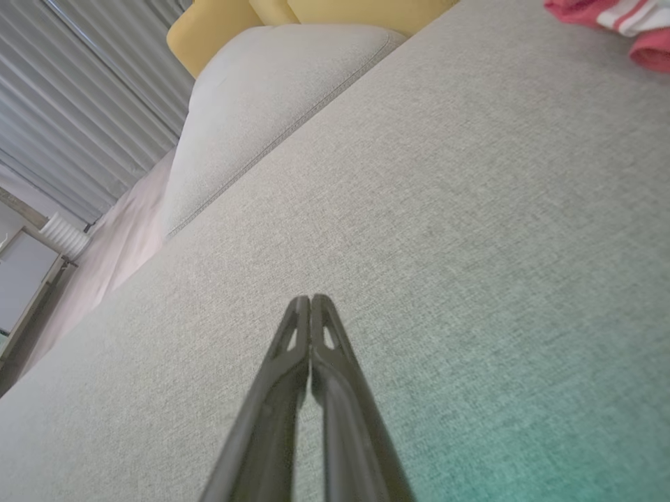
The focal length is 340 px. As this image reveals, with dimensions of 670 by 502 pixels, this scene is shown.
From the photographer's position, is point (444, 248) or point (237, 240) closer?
point (444, 248)

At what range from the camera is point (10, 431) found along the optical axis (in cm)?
31.0

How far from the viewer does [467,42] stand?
0.918 feet

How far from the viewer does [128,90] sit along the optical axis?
3094mm

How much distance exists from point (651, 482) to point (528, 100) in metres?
0.176

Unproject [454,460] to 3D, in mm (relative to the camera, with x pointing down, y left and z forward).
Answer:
(69, -39, 110)

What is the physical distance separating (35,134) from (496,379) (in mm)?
4210

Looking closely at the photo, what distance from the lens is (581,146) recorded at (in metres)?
0.158

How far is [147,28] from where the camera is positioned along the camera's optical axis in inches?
114.79

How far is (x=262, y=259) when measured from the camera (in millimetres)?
231

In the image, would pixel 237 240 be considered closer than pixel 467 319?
No

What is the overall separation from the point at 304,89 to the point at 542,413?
0.566 meters

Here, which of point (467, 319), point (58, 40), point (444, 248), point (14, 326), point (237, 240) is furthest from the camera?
point (58, 40)

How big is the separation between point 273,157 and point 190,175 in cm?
34.1

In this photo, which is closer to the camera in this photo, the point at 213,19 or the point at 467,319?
the point at 467,319

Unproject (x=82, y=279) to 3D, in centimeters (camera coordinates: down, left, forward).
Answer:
(20.0, 178.3, 227.3)

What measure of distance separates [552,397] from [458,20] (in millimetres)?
339

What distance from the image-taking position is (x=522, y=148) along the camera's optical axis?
0.175 m

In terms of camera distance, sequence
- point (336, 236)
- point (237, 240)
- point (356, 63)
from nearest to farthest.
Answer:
point (336, 236) < point (237, 240) < point (356, 63)

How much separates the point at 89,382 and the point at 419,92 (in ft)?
1.145

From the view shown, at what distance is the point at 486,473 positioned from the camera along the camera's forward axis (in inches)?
4.11

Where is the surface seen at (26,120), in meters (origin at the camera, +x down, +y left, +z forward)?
(-1.204, 2.798, 2.936)

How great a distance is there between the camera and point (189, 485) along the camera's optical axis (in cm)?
15.0
